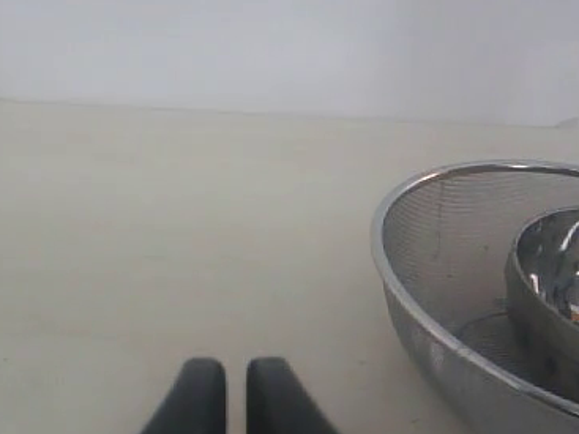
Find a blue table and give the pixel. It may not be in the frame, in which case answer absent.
absent

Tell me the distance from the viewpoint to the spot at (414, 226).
approximately 14.0 inches

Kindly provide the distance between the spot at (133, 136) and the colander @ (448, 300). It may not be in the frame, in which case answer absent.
approximately 13.0 inches

